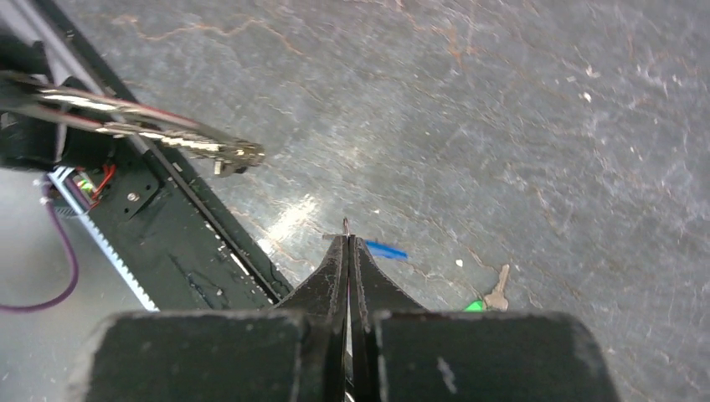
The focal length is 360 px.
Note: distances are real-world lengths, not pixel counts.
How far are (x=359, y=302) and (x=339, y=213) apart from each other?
1.001 ft

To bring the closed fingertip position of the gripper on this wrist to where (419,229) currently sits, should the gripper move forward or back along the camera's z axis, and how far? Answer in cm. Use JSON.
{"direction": "forward", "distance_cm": 22.2}

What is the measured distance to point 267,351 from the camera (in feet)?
0.10

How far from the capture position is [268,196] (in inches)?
15.95

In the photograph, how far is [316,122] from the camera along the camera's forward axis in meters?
0.40

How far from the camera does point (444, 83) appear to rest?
1.225 feet

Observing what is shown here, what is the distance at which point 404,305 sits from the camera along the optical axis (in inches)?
3.17

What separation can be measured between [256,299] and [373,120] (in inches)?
9.24

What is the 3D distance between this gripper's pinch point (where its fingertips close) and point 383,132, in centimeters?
25.3

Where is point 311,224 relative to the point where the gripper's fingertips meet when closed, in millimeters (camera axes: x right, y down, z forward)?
(-43, 8, 244)

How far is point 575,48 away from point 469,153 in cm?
14.4

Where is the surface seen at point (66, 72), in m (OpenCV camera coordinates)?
(-0.372, -0.168, 0.464)

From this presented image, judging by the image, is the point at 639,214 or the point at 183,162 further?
the point at 183,162

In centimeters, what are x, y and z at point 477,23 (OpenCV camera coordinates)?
(12.8, -18.4, 37.0)

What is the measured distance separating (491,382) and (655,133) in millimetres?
414

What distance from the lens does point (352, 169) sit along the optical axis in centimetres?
38.8

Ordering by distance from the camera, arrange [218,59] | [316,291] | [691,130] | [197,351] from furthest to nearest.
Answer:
[218,59] > [691,130] > [316,291] > [197,351]

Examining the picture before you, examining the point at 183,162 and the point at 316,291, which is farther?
the point at 183,162

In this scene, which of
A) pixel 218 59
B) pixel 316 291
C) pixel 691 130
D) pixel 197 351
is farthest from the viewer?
pixel 218 59

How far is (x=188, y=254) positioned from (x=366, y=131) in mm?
248

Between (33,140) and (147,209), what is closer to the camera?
(33,140)

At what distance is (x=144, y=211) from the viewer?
1.415 feet

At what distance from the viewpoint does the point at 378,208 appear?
0.38m

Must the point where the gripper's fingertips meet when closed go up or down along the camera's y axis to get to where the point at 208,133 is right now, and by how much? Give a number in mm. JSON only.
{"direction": "up", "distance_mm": 51}

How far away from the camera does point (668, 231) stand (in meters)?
0.33

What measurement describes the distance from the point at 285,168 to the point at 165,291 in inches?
7.93

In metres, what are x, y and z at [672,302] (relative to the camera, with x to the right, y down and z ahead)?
(0.290, 0.092, 0.325)
